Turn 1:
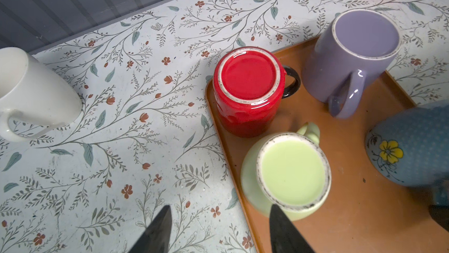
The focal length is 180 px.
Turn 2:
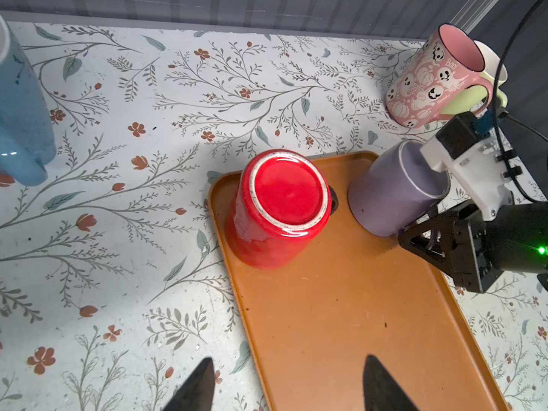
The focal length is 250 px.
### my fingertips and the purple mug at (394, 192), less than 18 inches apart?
Yes

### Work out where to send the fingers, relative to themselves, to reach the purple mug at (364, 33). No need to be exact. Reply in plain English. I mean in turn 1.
Getting the fingertips onto the purple mug at (364, 33) requires moving 7 inches right, 3 inches up and 6 inches forward.

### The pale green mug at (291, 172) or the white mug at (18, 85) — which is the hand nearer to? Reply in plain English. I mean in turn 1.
Of the pale green mug at (291, 172) and the white mug at (18, 85), the one closer to the gripper's fingertips is the pale green mug.

